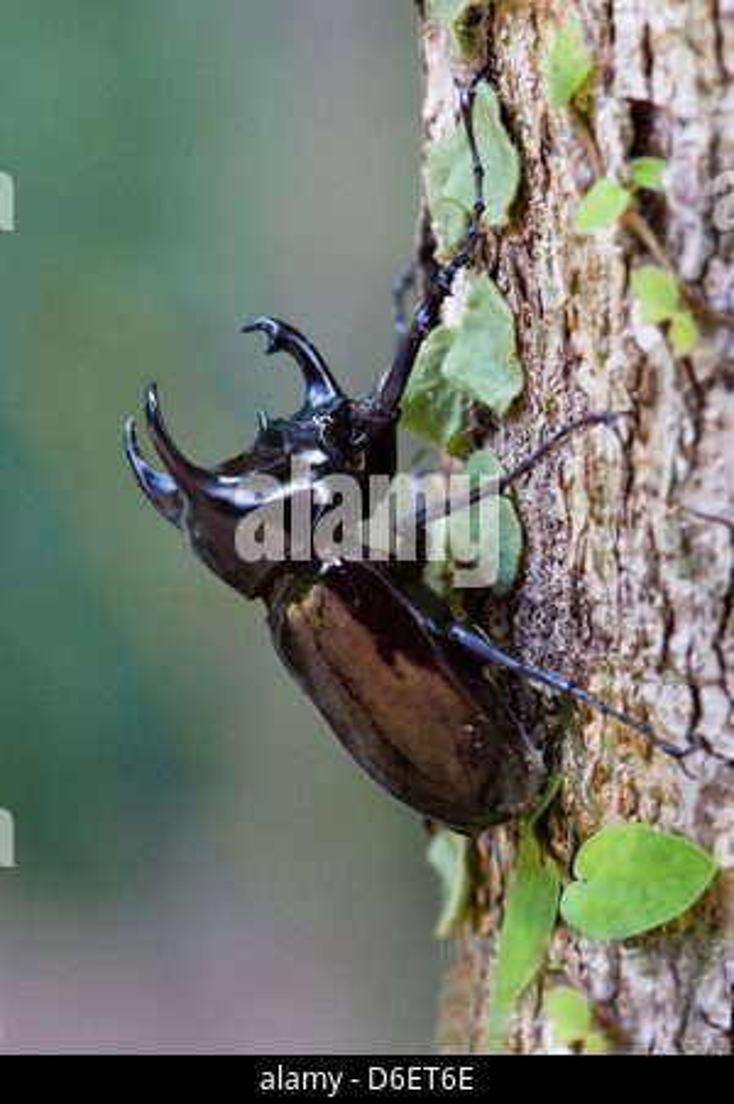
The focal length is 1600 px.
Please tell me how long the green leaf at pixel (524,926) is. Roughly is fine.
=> 1 inch
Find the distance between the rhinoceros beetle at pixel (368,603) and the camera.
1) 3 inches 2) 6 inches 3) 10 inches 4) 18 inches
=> 2
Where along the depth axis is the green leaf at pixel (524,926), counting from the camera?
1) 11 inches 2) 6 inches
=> 2
